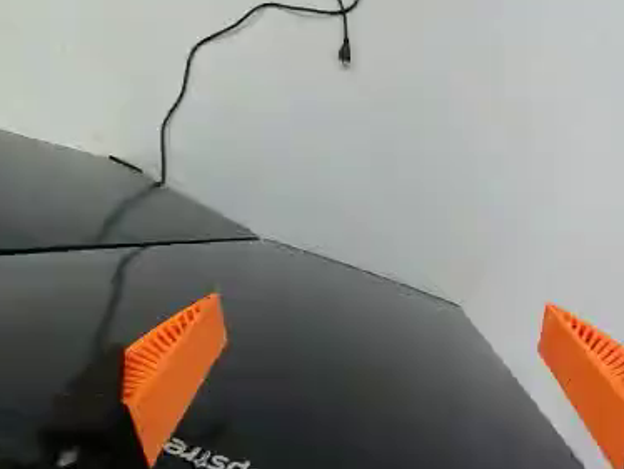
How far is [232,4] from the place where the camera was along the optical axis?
0.99 metres

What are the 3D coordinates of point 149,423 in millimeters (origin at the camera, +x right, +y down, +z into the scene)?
(-49, 58, 135)

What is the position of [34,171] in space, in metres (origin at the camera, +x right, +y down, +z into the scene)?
(-0.372, -0.087, 0.619)

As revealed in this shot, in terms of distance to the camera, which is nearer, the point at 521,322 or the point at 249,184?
the point at 521,322

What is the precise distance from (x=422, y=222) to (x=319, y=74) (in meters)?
0.43

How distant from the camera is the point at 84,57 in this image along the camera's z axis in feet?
3.54

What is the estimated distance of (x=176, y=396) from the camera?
152 millimetres

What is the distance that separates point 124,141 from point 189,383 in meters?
1.02

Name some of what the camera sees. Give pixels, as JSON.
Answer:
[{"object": "dark cord", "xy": [267, 5]}, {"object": "fridge door", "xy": [387, 406]}]

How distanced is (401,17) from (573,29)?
1.316 feet

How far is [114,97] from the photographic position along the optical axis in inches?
41.75

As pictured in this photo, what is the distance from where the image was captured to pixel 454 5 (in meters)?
0.88

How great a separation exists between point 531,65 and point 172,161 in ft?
2.87

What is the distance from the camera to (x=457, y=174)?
875 millimetres

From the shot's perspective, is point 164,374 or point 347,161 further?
point 347,161

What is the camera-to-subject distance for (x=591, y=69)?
2.648ft

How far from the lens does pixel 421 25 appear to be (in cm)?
89.5

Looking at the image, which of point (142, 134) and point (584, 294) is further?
point (142, 134)
